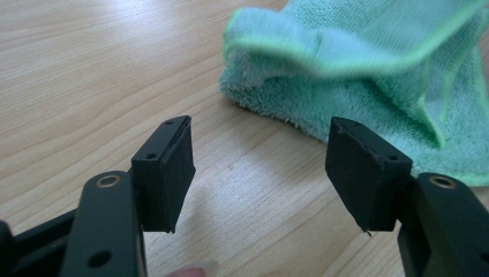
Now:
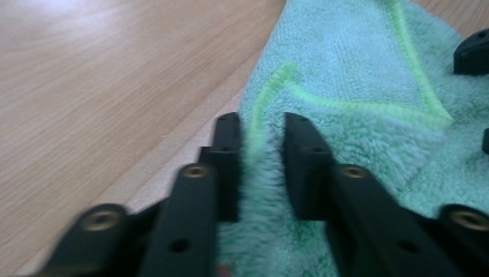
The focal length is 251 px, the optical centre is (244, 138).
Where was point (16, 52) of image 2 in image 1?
out of view
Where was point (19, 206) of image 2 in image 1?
[157, 55]
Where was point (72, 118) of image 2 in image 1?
[191, 21]
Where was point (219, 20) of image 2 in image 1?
out of view
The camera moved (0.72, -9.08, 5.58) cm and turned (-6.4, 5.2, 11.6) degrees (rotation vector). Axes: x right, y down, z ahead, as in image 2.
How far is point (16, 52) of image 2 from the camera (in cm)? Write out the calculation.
In image 1: out of view, so can't triangulate
Depth ≈ 14.0 cm
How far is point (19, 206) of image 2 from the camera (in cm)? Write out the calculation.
In image 1: (157, 55)
Lens distortion: small
Without the rotation = (157, 55) rotated by (6.4, -5.2, -11.6) degrees = (107, 42)
Parallax in y = 42 - 206 = -164 px
Pixels from centre = 42 - 138 = -96 px
Depth = (focal length * move down - pixels from centre * move ahead) / parallax = (251 * (-9.08) - (-96) * 5.58) / (-164) = (-2279.08 - (-535.68)) / (-164) = -1743.4 / (-164) = 10.6 cm
